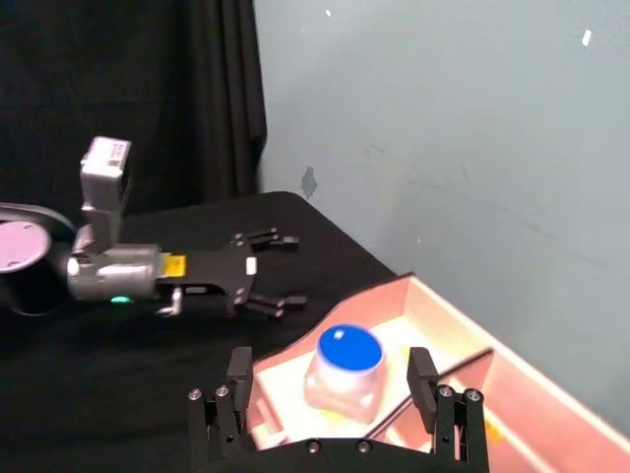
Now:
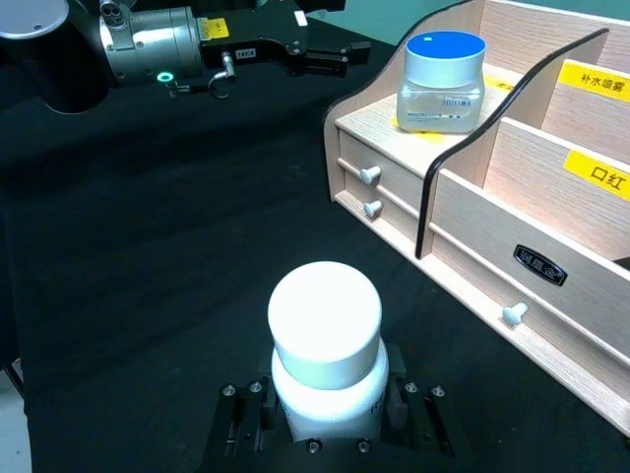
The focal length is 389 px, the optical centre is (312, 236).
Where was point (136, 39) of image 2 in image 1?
[98, 274]
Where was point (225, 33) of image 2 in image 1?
[181, 272]
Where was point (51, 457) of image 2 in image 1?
out of view
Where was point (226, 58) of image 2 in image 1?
[177, 294]
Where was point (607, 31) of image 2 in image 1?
[492, 351]
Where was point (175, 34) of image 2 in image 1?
[133, 273]
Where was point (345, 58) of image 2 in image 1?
[279, 312]
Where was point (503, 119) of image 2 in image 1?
[387, 430]
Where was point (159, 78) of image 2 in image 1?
[114, 300]
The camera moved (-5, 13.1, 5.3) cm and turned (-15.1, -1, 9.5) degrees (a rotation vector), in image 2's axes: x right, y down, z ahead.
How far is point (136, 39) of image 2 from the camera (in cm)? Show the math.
In image 1: (98, 274)
Lens distortion: small
With the camera's turn undone = (98, 274) rotated by (15.1, 1, -9.5) degrees = (108, 206)
Shift in y = 206 - 39 = 167 px
Pixels from centre = 206 - 236 = -30 px
Depth = (focal length * move down - pixels from centre * move ahead) / shift = (389 * 13.1 - (-30) * 5.3) / 167 = (5095.9 - (-159)) / 167 = 5254.9 / 167 = 31.5 cm
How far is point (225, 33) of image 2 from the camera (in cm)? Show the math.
In image 1: (181, 272)
Lens distortion: small
With the camera's turn undone = (181, 272) rotated by (15.1, 1, -9.5) degrees = (187, 190)
Shift in y = 190 - 33 = 157 px
Pixels from centre = 190 - 236 = -46 px
Depth = (focal length * move down - pixels from centre * move ahead) / shift = (389 * 13.1 - (-46) * 5.3) / 157 = (5095.9 - (-243.8)) / 157 = 5339.7 / 157 = 34.0 cm
